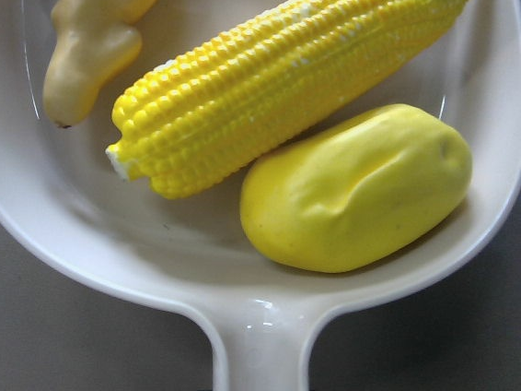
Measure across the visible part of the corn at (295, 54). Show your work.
True size ≈ 4.6 cm
Edges: (270, 10), (330, 113)
Size in pixels = sqrt((330 - 270)^2 + (113 - 10)^2) = 119 px
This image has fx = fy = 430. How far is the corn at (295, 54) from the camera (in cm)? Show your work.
Depth = focal length * true size / size in pixels = 430 * 4.6 / 119 = 16.6 cm
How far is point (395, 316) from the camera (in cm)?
20.6
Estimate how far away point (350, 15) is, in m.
0.161
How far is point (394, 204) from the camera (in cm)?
15.0
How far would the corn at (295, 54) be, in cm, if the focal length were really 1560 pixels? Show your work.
Depth = focal length * true size / size in pixels = 1560 * 4.6 / 119 = 60.3 cm
